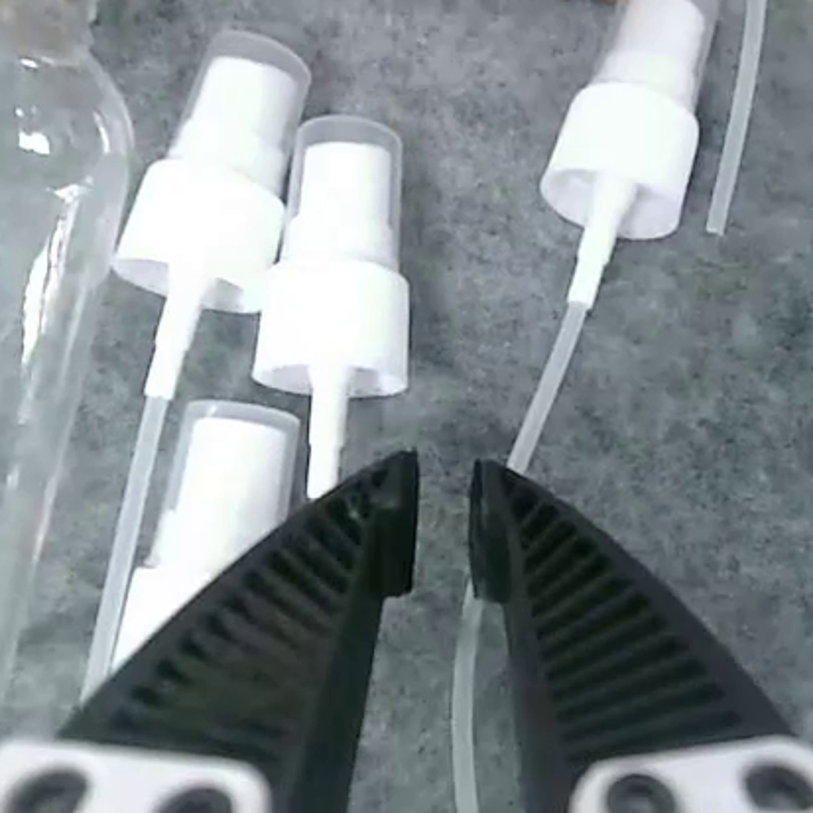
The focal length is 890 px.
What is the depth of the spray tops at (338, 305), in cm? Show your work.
Actual size ≈ 2.2 cm
Opposite edges: (263, 297), (407, 314)
Size in the image = √((407 - 263)² + (314 - 297)²) = 145 px
Depth = focal length · actual size / size in the image = 890 · 2.2 / 145 = 13.5 cm
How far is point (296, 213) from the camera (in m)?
0.14
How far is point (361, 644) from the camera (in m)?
0.10
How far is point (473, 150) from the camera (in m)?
0.15
